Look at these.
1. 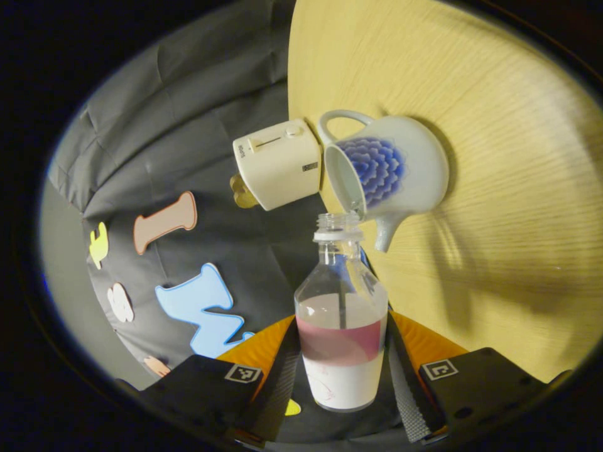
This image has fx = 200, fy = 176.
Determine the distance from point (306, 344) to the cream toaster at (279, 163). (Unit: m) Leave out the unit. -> 0.345
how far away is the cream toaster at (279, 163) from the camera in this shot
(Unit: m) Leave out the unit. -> 0.370
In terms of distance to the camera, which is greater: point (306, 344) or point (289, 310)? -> point (289, 310)
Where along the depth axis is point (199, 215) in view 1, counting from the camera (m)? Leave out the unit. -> 0.589
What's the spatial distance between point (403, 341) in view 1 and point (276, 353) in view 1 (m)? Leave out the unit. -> 0.076
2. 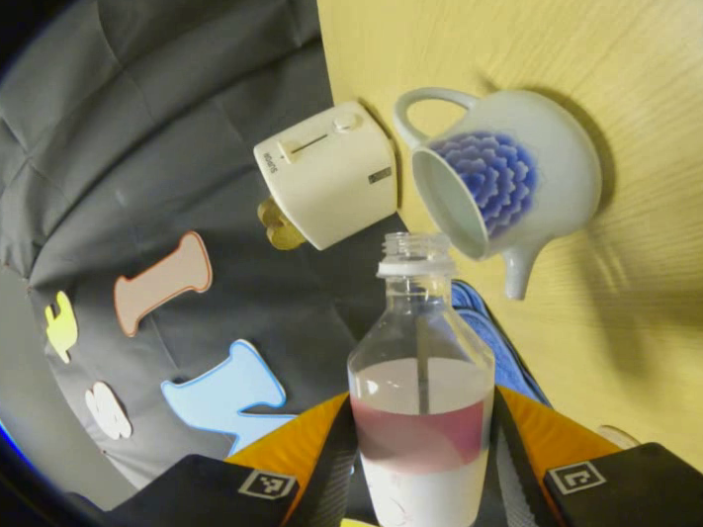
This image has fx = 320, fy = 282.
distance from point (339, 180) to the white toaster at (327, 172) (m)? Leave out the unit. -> 0.019
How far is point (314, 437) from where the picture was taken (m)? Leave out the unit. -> 0.105
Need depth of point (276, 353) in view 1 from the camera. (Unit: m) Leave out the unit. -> 0.092
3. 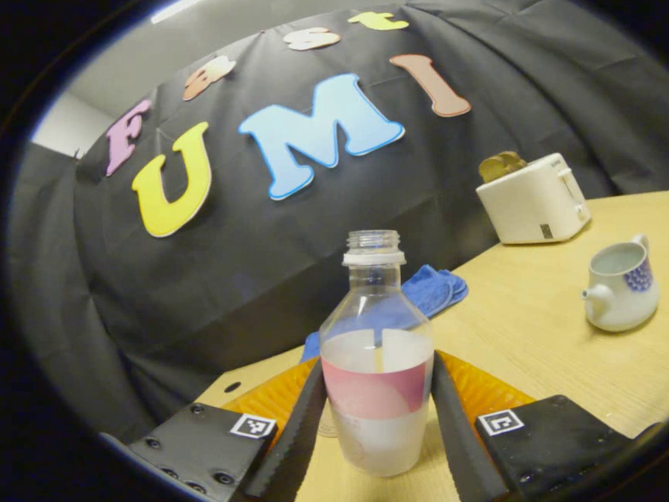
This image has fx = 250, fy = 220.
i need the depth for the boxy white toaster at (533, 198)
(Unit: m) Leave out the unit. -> 0.339
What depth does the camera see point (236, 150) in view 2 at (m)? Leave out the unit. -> 0.653
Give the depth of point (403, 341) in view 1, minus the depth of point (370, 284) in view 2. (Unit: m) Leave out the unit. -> -0.476
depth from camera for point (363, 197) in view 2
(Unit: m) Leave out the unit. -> 0.437
